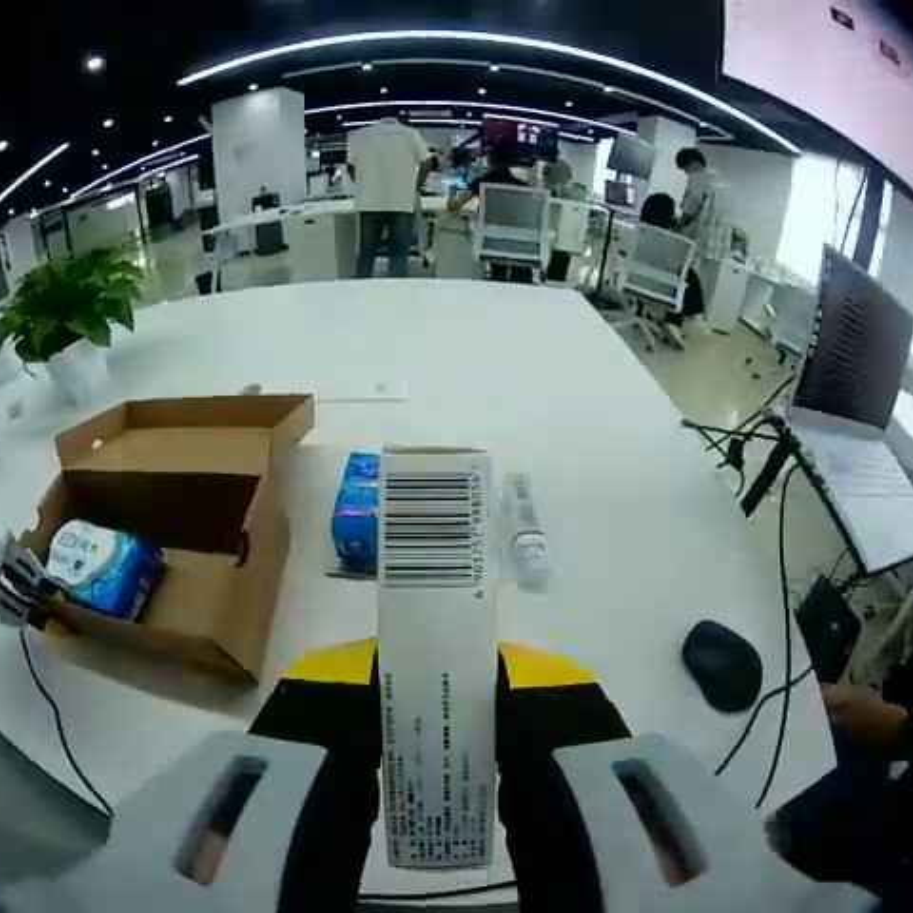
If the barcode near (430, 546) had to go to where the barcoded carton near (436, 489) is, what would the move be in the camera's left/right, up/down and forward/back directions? Right: 1 mm, up: 13 mm, forward: 4 mm.
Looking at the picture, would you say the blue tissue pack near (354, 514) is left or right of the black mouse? Left.
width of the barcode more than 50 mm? No.
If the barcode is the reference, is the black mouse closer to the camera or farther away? Farther.
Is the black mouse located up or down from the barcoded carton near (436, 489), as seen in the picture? Down.
